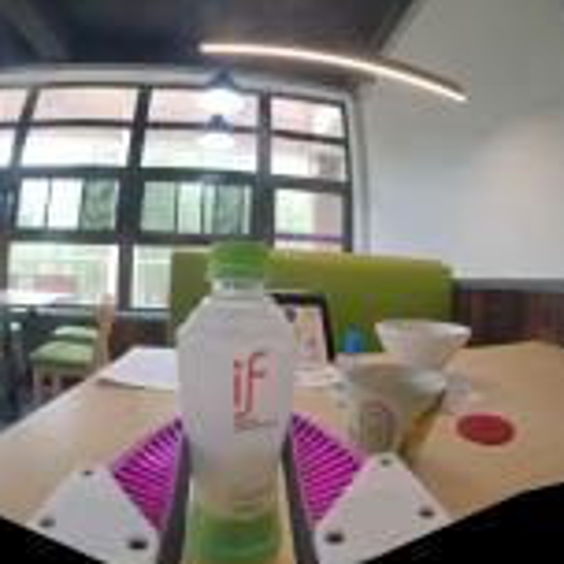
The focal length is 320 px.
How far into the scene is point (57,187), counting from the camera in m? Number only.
2.58
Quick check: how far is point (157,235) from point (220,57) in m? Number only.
2.06
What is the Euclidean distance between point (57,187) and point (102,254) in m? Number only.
0.86
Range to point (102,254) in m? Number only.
2.86
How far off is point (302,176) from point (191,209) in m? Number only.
1.25
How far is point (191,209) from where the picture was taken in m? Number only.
3.10
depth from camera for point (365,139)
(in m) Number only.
3.17
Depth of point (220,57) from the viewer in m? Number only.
2.82
